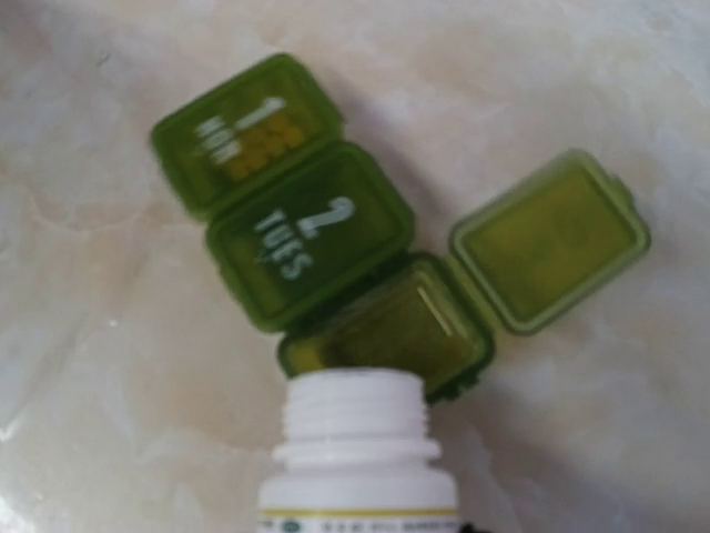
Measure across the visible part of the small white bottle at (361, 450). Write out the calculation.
Physical size ~ 2.7 cm
Endpoints: (275, 450), (439, 450)
Size in the image = 439 - 275 = 164 px
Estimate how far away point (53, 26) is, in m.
0.169
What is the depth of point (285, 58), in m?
0.132
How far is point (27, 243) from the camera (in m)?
0.144
